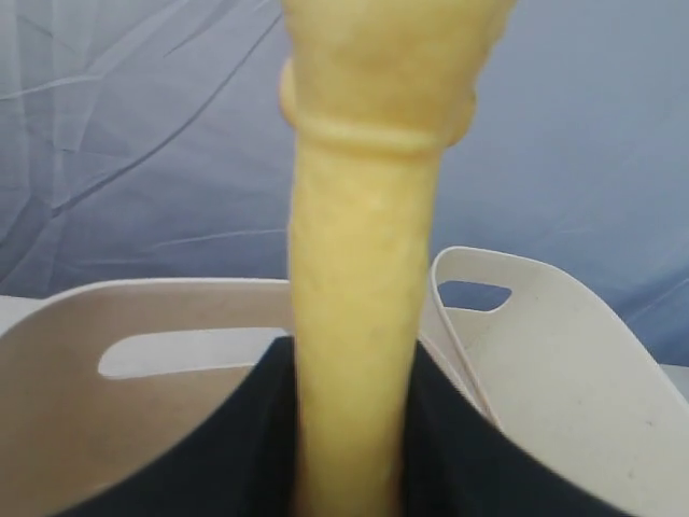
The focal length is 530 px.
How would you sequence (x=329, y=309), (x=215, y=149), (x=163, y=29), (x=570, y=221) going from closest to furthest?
(x=329, y=309), (x=163, y=29), (x=215, y=149), (x=570, y=221)

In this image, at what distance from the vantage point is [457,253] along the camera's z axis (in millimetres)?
311

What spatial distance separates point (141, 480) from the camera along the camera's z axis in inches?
2.60

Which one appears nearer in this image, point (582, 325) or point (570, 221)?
point (582, 325)

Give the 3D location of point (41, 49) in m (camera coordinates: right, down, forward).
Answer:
(-0.199, -0.122, 0.353)

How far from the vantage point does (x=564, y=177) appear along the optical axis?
56.1 centimetres

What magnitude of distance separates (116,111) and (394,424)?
0.365m

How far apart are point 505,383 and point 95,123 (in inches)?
14.33

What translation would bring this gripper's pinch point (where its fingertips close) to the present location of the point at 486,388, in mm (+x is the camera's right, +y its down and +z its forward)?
(110, 89, 298)

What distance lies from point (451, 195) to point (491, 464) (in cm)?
48.1

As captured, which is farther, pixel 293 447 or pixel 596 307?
pixel 596 307

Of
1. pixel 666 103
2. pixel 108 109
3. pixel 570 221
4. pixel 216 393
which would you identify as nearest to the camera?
pixel 216 393

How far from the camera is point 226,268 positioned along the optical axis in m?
0.535

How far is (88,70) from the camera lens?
367 millimetres

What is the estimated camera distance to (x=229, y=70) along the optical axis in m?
0.388

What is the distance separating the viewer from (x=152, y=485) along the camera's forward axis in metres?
0.065

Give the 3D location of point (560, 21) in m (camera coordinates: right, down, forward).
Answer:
(0.172, -0.168, 0.424)

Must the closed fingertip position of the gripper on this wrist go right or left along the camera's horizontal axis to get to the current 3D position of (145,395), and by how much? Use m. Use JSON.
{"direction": "left", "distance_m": 0.079}

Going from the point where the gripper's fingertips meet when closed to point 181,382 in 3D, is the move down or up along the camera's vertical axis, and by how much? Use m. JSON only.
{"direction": "down", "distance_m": 0.029}

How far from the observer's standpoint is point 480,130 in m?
0.486

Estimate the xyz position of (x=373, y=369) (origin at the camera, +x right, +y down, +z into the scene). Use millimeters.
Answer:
(5, 23, 89)

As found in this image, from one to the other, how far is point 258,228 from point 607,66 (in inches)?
13.58

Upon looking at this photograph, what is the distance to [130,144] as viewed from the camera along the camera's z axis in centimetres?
41.2

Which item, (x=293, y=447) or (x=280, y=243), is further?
(x=280, y=243)

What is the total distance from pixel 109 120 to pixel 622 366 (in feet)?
1.306

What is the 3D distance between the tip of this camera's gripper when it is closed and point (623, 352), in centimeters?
30.2

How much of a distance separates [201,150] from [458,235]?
0.973 ft
